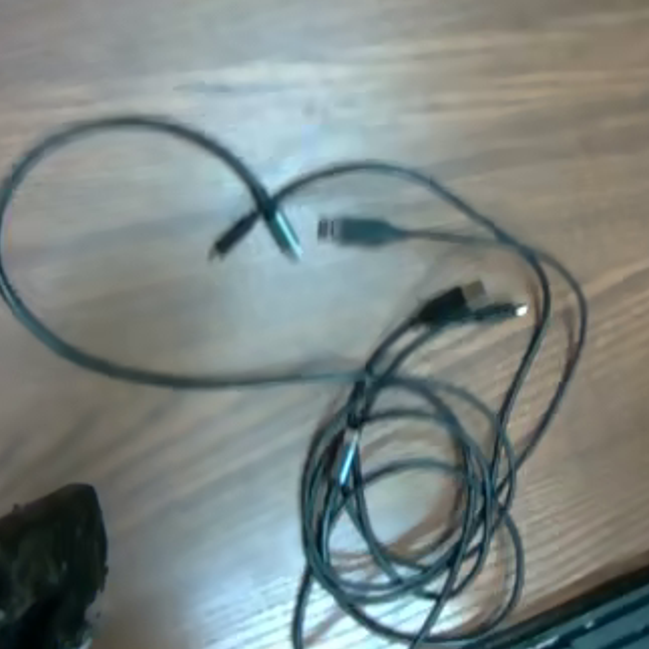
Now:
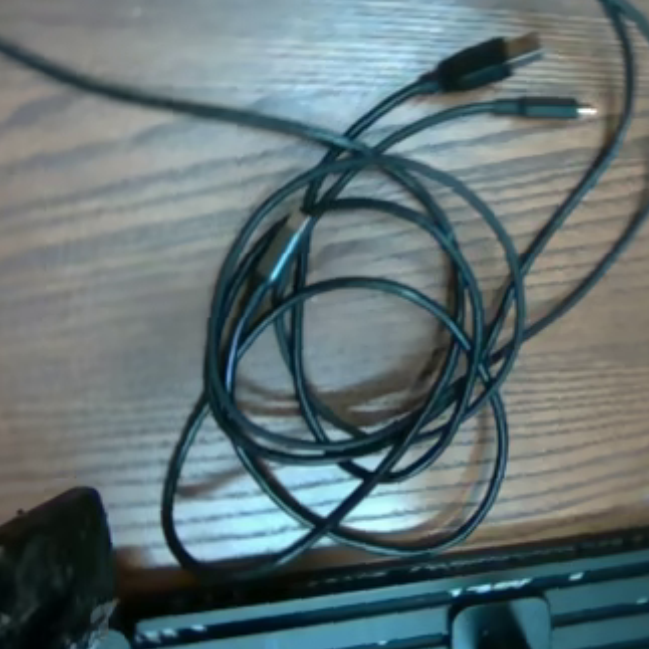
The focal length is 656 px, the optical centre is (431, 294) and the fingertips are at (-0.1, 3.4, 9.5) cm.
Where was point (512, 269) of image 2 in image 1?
[495, 424]
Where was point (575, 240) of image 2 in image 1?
[532, 390]
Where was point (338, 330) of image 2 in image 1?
[388, 497]
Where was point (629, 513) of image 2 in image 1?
[614, 567]
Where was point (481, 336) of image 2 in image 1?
[487, 477]
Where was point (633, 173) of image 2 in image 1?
[561, 335]
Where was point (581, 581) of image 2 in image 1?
[594, 626]
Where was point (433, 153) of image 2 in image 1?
[425, 362]
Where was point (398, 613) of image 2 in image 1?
out of view
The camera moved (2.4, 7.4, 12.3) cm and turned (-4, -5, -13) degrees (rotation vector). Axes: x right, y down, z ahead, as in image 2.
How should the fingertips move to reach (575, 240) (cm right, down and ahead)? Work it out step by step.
Same point in image 1: (532, 390)
Lens distortion: small
With the camera's turn undone = (532, 390) rotated by (4, 5, 13) degrees = (571, 372)
Parallax in y = 372 − 240 = 132 px
Pixels from centre = 372 − 294 = 78 px
Depth = (focal length × move down − pixels from centre × move ahead) / parallax = (656 × 7.4 − 78 × 12.3) / 132 = (4854.4 − 959.4) / 132 = 3895 / 132 = 29.5 cm
Right of the camera = (x − centre x) × depth / focal length = (575 − 431) × 29.5 / 656 = 6.5 cm
Down from the camera = (y − centre y) × depth / focal length = (240 − 294) × 29.5 / 656 = -2.4 cm
From the fingertips = (right, down, depth) − fingertips = (6.5, -2.4, 29.5) − (-0.1, 3.4, 9.5) = (6.6, -5.8, 20.0) cm
Is that point where the fingertips would close? no
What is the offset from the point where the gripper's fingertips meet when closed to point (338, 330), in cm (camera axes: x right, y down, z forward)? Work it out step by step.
Same point in image 1: (388, 497)
Lens distortion: small
With the camera's turn undone = (388, 497) rotated by (4, 5, 13) degrees = (407, 439)
Parallax in y = 439 − 330 = 109 px
Pixels from centre = 439 − 294 = 145 px
Depth = (focal length × move down − pixels from centre × move ahead) / parallax = (656 × 7.4 − 145 × 12.3) / 109 = (4854.4 − 1783.5) / 109 = 3070.9 / 109 = 28.2 cm
Right of the camera = (x − centre x) × depth / focal length = (338 − 431) × 28.2 / 656 = -4.0 cm
Down from the camera = (y − centre y) × depth / focal length = (330 − 294) × 28.2 / 656 = 1.5 cm
From the fingertips = (right, down, depth) − fingertips = (-4.0, 1.5, 28.2) − (-0.1, 3.4, 9.5) = (-3.9, -1.9, 18.7) cm
Is that point where the fingertips would close? no
